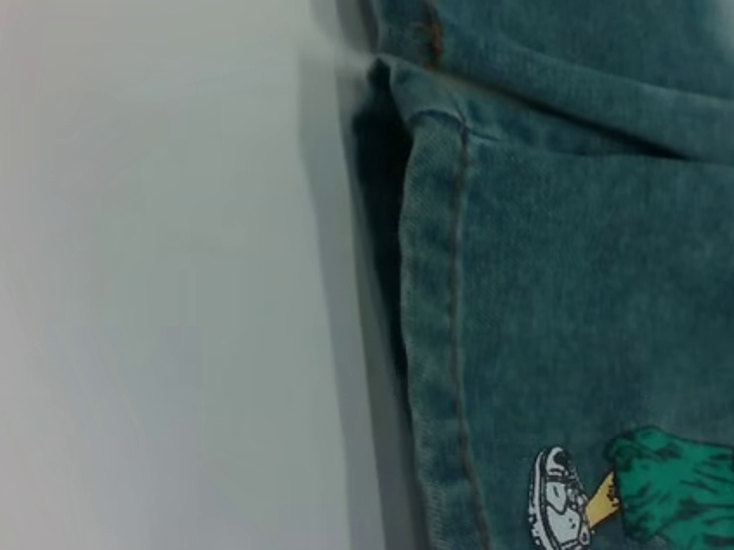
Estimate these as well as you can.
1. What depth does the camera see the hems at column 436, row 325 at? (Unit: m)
0.226 meters
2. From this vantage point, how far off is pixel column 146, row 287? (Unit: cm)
19.1 centimeters
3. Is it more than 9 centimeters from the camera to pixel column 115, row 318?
yes
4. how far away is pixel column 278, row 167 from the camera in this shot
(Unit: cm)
22.0 centimeters
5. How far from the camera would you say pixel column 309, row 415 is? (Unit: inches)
8.0 inches
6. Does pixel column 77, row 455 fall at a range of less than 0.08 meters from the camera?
no
